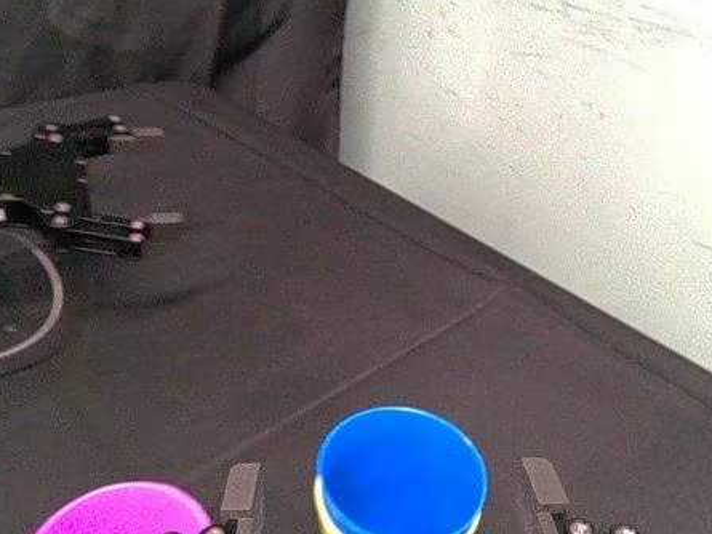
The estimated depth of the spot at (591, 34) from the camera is 70.5 cm.
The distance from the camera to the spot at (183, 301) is 46.1 cm.
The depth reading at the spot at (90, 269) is 48.8 cm.
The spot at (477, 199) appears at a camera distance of 91.6 cm.
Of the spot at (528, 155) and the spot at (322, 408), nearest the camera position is the spot at (322, 408).
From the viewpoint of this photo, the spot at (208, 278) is 48.7 cm away.
